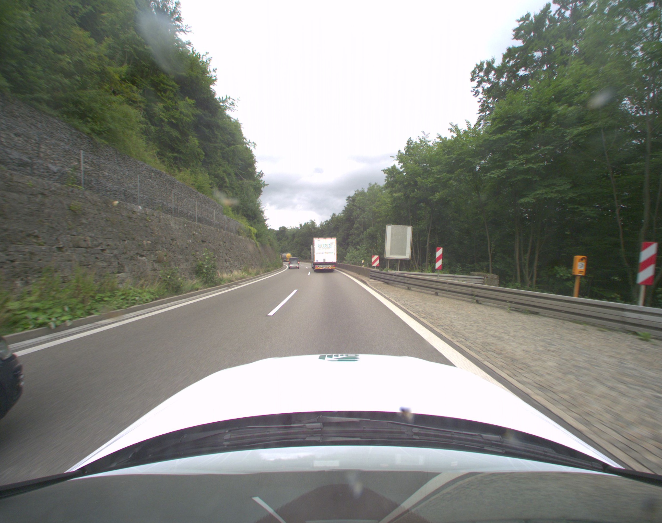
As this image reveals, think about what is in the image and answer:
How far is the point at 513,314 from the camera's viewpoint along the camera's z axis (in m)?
7.64

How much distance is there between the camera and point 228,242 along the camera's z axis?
65.5ft

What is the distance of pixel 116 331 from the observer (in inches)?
224

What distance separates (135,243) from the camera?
32.1 feet

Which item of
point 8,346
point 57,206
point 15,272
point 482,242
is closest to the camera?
point 8,346

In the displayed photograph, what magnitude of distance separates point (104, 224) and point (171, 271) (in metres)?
2.70

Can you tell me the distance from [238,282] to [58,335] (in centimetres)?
1140

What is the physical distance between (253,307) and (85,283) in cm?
448

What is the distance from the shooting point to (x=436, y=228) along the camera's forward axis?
26910 mm

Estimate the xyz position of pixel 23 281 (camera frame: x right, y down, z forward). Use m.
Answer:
(-7.45, 0.51, 5.91)

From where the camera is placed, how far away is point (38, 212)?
6.68m

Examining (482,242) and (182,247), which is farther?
(482,242)

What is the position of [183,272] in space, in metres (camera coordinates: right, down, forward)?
(-7.71, 0.60, 12.57)

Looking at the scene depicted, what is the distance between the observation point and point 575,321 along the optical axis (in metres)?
6.84

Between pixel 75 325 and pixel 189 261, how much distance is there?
7623 millimetres

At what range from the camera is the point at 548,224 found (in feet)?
67.5

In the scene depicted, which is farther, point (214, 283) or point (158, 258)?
point (214, 283)

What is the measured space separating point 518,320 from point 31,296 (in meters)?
12.4

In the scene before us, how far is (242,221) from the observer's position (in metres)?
29.9

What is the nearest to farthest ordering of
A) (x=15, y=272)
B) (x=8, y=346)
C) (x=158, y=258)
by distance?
(x=8, y=346) < (x=15, y=272) < (x=158, y=258)

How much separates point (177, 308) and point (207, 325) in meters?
3.23

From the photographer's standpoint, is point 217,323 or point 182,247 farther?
point 182,247

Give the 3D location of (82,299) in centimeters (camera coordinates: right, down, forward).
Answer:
(-676, 104, 662)
